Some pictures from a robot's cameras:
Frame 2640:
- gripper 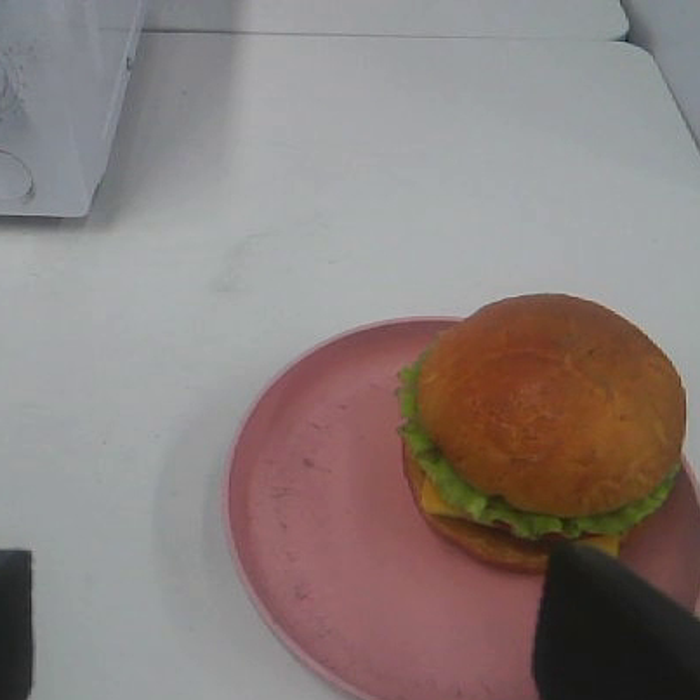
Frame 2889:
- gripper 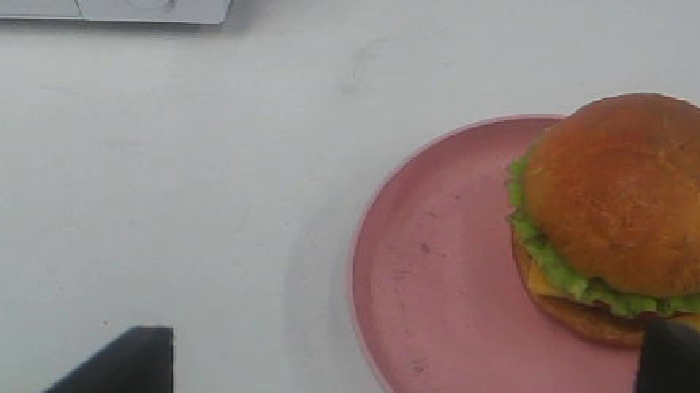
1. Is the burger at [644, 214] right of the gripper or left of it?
right
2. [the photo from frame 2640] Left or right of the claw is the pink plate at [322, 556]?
right
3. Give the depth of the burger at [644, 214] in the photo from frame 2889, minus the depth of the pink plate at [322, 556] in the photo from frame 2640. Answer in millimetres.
-62
